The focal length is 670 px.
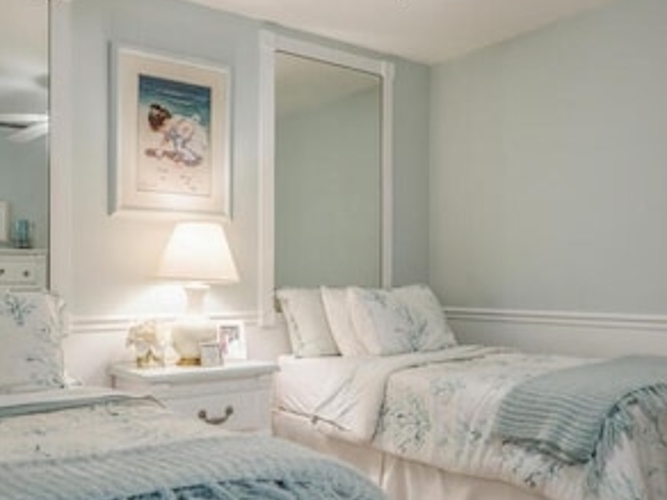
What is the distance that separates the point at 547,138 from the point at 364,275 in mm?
1248

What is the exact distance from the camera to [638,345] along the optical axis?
337 centimetres

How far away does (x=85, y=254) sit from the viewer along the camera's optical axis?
2.95m

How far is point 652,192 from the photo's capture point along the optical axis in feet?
11.1

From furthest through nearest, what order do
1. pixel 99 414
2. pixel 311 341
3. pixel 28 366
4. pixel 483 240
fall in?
pixel 483 240 > pixel 311 341 > pixel 28 366 > pixel 99 414

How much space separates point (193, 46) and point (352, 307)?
59.6 inches

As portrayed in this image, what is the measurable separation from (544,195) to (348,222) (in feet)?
3.56

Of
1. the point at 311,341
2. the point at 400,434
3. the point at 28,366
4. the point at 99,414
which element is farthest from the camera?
the point at 311,341

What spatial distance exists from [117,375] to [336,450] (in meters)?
1.08

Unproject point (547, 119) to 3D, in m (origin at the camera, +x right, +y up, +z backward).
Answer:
(1.14, 0.69, -3.82)

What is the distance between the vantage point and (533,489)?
2.28 m

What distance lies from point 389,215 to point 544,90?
1088 millimetres

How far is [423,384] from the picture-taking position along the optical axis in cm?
272

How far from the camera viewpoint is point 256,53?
11.7ft

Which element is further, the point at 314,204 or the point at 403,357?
the point at 314,204

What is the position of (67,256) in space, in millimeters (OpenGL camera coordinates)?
(-1172, -37, -2860)

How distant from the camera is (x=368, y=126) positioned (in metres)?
4.11

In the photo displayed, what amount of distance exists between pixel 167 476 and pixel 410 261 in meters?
3.20

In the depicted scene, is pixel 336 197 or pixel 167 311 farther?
pixel 336 197

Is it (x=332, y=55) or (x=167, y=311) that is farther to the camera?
(x=332, y=55)

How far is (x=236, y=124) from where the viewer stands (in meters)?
3.48

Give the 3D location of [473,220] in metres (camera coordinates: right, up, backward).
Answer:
(0.83, 0.16, -4.15)

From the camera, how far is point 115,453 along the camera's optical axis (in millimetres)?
1322
